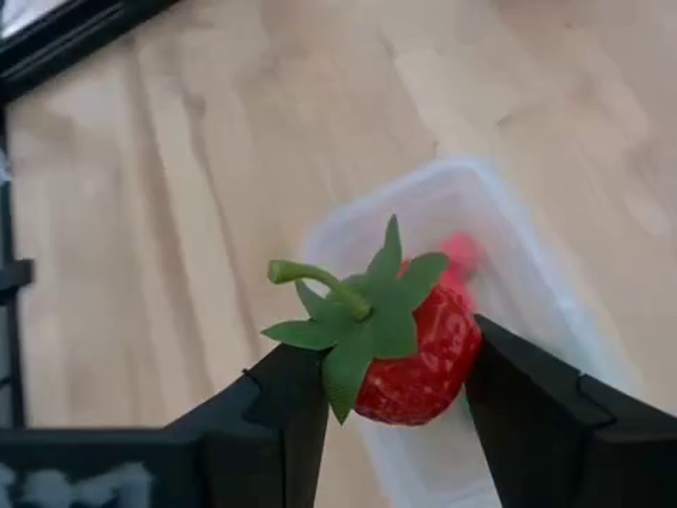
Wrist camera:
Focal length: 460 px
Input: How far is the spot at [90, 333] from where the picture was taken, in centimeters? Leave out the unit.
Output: 40.8
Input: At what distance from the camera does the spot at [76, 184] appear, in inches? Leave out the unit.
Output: 18.5
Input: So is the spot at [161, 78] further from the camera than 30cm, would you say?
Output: yes
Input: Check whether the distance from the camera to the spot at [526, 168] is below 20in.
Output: yes
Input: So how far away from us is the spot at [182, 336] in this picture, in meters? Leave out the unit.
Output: 0.378
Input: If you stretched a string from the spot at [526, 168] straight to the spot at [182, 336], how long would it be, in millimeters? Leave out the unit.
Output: 297
